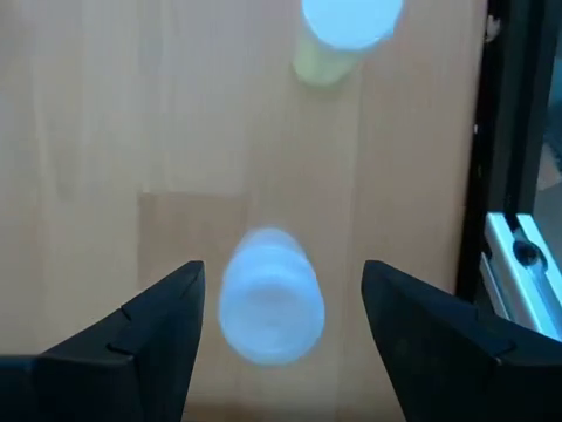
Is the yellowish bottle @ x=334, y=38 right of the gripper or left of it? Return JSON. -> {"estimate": "right"}
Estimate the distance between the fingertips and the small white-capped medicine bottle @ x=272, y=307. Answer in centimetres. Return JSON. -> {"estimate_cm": 0.8}
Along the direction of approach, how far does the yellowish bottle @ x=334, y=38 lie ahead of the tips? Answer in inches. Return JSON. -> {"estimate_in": 0.5}
